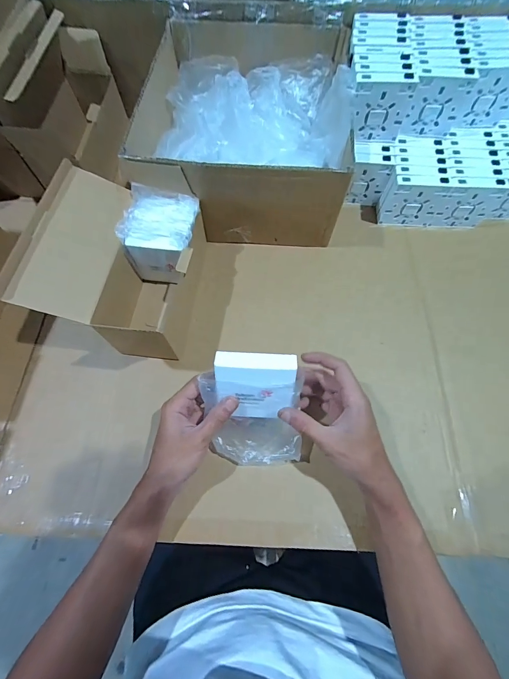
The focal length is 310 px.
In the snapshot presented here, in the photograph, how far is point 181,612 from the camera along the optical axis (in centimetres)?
39.7

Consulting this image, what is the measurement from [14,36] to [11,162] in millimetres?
165

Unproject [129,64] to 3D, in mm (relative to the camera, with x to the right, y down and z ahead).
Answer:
(-233, -510, 577)

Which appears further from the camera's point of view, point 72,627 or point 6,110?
point 6,110

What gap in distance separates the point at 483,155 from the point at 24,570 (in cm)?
156.2

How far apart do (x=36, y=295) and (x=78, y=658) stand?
1.208 ft

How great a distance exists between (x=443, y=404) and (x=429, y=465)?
0.09 metres

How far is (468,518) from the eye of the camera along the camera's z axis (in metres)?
0.37

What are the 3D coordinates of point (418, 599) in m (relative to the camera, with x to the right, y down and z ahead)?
(0.155, 0.247, 0.294)

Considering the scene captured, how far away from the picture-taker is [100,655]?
0.30 metres

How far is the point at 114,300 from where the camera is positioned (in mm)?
417

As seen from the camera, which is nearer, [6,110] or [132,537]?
[132,537]

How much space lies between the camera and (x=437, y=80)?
0.44 m

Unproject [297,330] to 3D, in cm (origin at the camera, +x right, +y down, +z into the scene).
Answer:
(6.6, -1.4, 47.0)

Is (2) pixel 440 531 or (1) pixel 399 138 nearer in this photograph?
(2) pixel 440 531

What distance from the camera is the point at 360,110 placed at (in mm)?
465

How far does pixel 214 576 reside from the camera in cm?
45.8

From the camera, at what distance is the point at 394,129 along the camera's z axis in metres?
0.49

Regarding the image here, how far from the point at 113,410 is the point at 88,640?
0.769 feet

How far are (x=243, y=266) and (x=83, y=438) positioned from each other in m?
0.35

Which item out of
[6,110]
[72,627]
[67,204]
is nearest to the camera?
[72,627]

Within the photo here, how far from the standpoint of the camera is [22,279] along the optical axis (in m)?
0.36

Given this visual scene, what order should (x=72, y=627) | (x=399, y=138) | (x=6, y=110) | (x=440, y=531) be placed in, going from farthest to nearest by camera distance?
(x=399, y=138) → (x=6, y=110) → (x=440, y=531) → (x=72, y=627)
